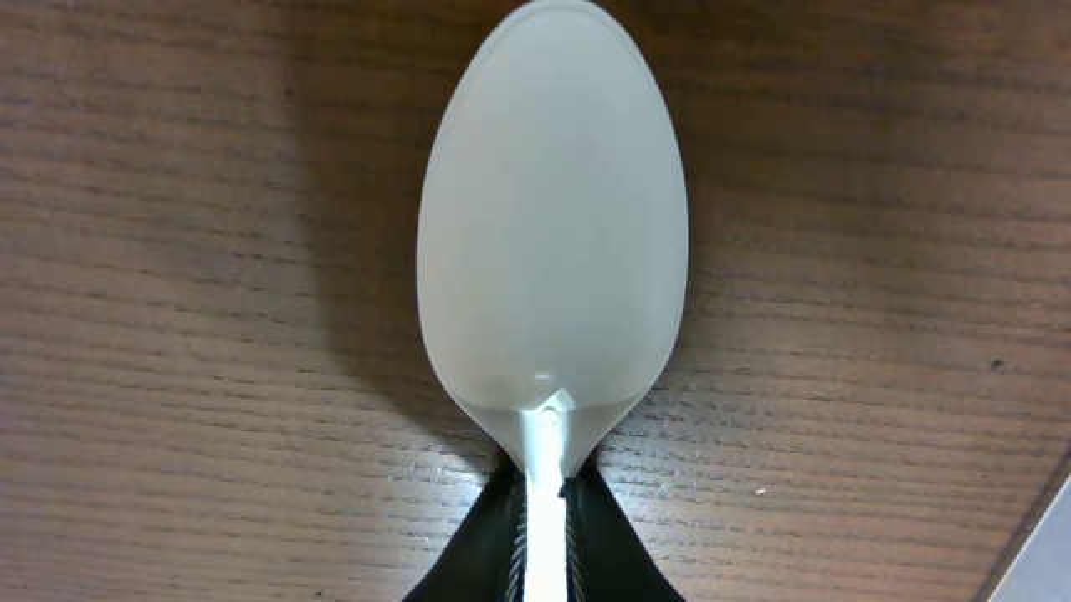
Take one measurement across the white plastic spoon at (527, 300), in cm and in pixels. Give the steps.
Real size ≈ 3.7 cm
Opposite edges: (419, 300), (683, 300)
Size in pixels = 683 − 419 = 264 px
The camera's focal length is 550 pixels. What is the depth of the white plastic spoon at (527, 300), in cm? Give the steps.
Depth = focal length × real size / size in pixels = 550 × 3.7 / 264 = 7.7 cm
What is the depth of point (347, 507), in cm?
9.9
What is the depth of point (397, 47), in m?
0.066
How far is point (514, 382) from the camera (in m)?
0.080
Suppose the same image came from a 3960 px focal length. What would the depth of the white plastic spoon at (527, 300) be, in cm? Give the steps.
Depth = focal length × real size / size in pixels = 3960 × 3.7 / 264 = 55.5 cm
